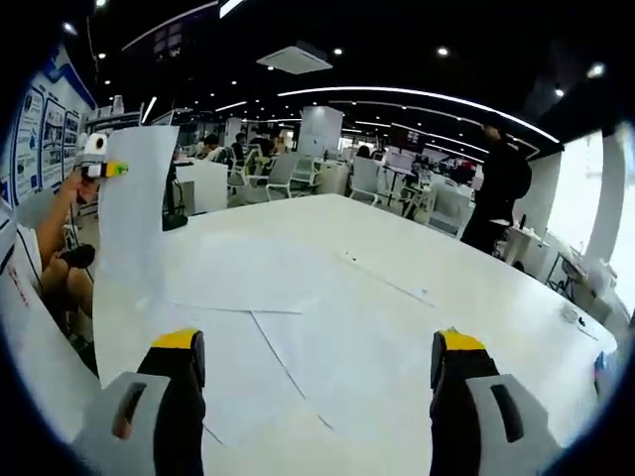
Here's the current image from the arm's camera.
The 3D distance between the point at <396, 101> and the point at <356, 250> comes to 527.2 cm.
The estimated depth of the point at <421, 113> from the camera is 420.4 cm.
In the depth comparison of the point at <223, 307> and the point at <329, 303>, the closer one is the point at <223, 307>.
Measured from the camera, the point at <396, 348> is 28.1 cm away.
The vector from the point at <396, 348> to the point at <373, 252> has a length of 33.1 cm.
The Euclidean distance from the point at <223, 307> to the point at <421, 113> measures 590.4 cm.
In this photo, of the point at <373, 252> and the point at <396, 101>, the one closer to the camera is the point at <373, 252>.
